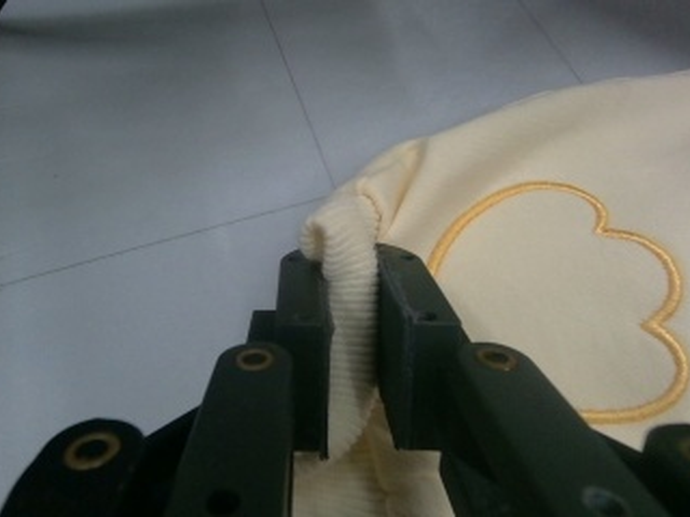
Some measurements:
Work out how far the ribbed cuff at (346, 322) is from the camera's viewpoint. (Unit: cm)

8.7 cm

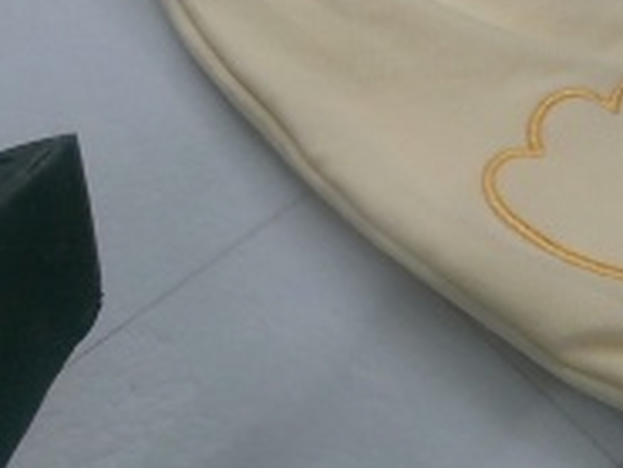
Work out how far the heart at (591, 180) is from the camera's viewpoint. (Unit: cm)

16.4 cm

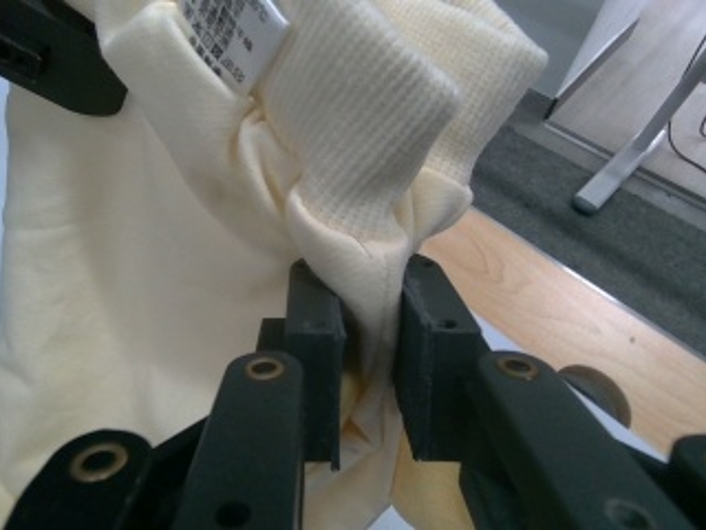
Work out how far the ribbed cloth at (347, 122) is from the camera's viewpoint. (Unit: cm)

8.1 cm

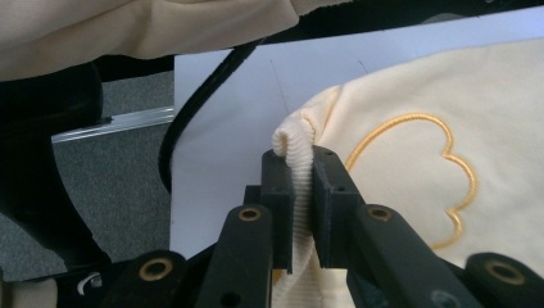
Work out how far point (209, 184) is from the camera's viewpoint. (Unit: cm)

22.1 cm

